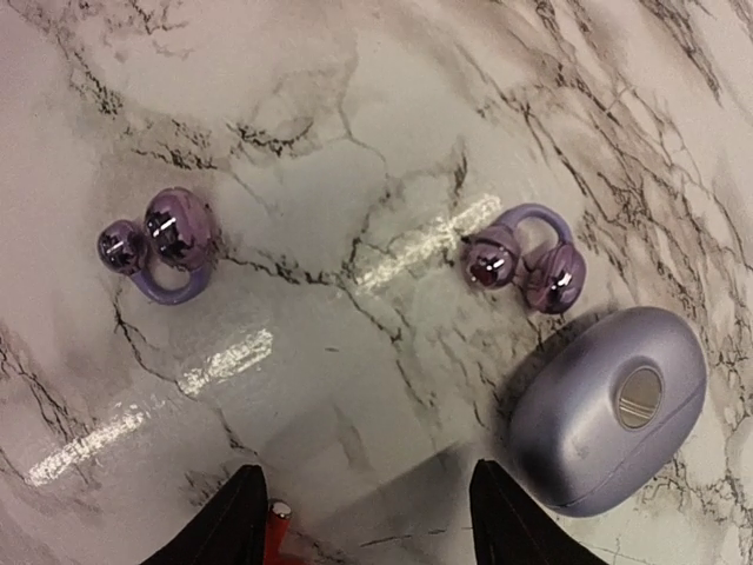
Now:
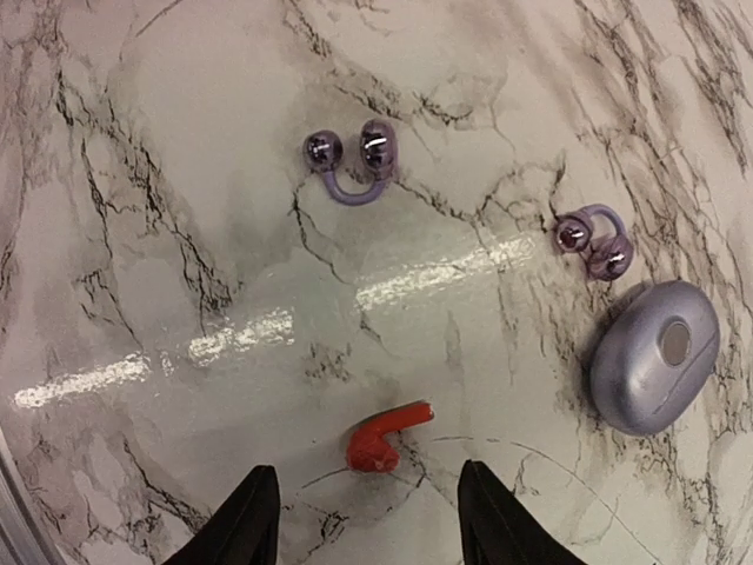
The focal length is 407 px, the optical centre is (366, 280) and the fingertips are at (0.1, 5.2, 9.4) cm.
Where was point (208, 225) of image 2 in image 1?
[47, 360]
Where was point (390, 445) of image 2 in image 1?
[310, 560]
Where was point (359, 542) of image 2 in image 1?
out of view
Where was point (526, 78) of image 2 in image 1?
[387, 51]
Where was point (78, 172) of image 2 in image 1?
out of view
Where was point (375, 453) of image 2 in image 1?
out of view
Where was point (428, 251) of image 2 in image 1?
[289, 338]
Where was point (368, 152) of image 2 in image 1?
[164, 240]
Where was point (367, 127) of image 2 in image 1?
[152, 207]
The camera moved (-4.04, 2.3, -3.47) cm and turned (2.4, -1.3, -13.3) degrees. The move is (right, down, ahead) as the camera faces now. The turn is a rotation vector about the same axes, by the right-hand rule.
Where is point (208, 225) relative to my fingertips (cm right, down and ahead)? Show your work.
In image 1: (47, 360)
Lens distortion: too large to triangulate
Estimated depth ~ 12.5 cm
Right of the camera ~ -5.1 cm
Down from the camera ~ -1.8 cm
Offset = (right, down, depth) - fingertips = (-5.1, -1.8, 12.5) - (0.1, 5.2, 9.4) = (-5.2, -7.0, 3.1) cm
If I closed now, would that point be between the fingertips? no
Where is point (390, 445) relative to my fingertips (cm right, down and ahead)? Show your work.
In image 1: (310, 560)
Lens distortion: too large to triangulate
Estimated depth ~ 12.2 cm
Right of the camera ~ 0.8 cm
Down from the camera ~ 5.3 cm
Offset = (right, down, depth) - fingertips = (0.8, 5.3, 12.2) - (0.1, 5.2, 9.4) = (0.7, 0.1, 2.8) cm
If I closed now, would that point be between the fingertips? no
